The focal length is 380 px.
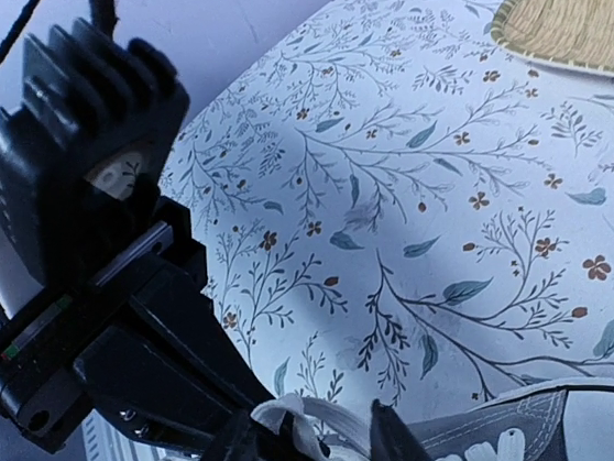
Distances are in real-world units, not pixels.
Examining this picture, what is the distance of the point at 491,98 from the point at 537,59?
2.22 inches

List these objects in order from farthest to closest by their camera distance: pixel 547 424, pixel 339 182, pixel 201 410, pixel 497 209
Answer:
pixel 339 182, pixel 497 209, pixel 547 424, pixel 201 410

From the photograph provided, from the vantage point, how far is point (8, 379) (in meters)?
0.076

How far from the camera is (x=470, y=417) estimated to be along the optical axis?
140mm

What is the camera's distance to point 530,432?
0.384 feet

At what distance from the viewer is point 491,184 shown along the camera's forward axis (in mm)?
238

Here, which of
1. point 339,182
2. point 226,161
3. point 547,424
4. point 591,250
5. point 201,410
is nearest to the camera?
point 201,410

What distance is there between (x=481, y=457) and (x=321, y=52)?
0.485 metres

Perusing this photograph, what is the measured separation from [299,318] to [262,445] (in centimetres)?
17.0

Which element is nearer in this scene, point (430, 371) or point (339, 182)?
point (430, 371)

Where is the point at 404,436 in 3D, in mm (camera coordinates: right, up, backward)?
(22, -47, -74)

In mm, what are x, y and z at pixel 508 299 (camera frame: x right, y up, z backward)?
(117, -40, -193)

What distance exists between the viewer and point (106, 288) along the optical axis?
107mm

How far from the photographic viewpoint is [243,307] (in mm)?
300

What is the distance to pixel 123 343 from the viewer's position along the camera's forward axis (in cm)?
9.6

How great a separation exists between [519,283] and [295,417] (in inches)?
6.23

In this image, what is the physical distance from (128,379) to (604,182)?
27.2 centimetres

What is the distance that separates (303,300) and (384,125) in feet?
0.563

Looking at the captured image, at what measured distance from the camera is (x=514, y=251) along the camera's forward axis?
20.6 centimetres

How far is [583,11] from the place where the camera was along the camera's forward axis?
0.248 meters

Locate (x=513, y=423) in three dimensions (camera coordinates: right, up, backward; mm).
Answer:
(86, -80, -125)

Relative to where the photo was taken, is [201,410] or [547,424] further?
[547,424]
